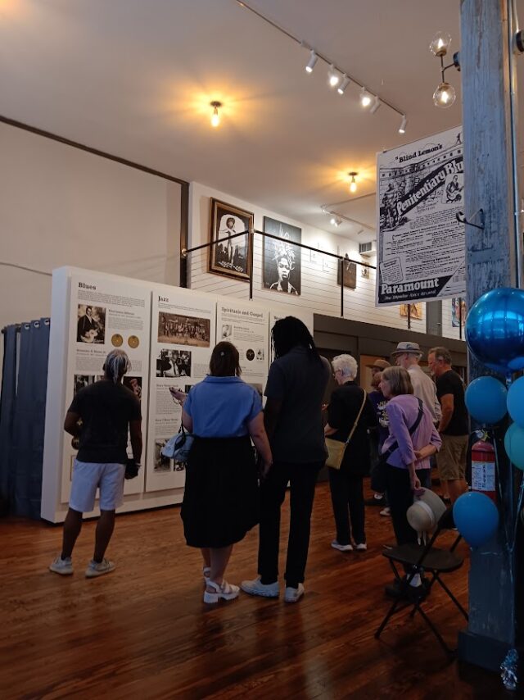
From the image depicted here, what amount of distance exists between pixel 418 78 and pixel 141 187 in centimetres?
419

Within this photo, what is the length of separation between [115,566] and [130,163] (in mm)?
6074

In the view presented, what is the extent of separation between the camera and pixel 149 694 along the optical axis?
95.2 inches

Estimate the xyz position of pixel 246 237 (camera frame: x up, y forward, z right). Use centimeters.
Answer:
(193, 985, -26)

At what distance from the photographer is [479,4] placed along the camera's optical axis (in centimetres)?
298

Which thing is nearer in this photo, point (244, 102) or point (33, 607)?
point (33, 607)

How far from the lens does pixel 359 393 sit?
15.9 ft

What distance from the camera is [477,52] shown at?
2.97 m

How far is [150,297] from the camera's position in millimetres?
6434

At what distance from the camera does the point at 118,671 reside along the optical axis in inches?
103

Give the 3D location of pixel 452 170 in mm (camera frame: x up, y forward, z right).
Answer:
(1228, 3934, 1301)

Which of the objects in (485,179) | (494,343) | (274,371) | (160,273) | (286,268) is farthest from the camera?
(286,268)

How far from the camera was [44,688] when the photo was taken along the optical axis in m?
2.47

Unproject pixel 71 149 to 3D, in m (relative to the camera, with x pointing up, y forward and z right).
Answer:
(2.69, 7.73, -2.56)

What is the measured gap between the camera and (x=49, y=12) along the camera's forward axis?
530 centimetres

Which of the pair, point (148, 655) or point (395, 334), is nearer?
point (148, 655)

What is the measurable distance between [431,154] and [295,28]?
2.45 m

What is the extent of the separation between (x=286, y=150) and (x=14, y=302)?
13.8 feet

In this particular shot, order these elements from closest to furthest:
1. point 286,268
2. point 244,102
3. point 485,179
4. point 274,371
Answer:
1. point 485,179
2. point 274,371
3. point 244,102
4. point 286,268

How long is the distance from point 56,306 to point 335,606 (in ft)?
13.0

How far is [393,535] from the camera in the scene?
5.39 m

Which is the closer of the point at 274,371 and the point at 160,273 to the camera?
the point at 274,371

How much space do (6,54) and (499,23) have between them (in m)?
5.03
